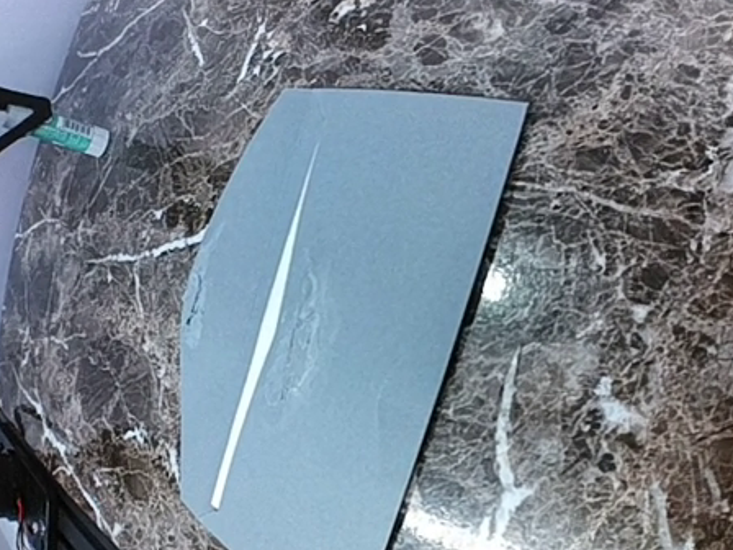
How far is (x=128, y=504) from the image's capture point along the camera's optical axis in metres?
0.309

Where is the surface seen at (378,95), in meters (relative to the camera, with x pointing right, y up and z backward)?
(0.005, 0.075, -0.227)

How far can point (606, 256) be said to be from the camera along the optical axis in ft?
0.529

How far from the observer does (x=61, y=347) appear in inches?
16.28

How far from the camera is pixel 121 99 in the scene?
0.421 m

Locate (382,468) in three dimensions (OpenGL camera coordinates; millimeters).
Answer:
(5, -70, -194)

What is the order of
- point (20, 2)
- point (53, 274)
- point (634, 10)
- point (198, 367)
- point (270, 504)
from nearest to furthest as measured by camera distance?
point (634, 10) < point (270, 504) < point (198, 367) < point (53, 274) < point (20, 2)

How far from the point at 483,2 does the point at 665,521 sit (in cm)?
20.1

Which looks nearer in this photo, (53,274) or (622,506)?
(622,506)

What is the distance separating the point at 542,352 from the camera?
168 millimetres

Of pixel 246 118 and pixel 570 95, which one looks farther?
pixel 246 118

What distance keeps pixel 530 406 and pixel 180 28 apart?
0.363 m

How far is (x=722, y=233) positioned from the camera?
139 millimetres

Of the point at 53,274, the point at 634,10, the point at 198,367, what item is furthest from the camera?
the point at 53,274

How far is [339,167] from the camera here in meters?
0.230

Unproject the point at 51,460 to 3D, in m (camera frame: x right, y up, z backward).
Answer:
(-0.266, -0.149, -0.402)

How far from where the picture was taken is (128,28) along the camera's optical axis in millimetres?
457

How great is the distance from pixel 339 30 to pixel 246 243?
0.114 meters

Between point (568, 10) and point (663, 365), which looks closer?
point (663, 365)

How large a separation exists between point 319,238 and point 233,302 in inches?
2.37

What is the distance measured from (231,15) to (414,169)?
209 millimetres

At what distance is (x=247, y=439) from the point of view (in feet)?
0.793

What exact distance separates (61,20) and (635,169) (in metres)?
0.705
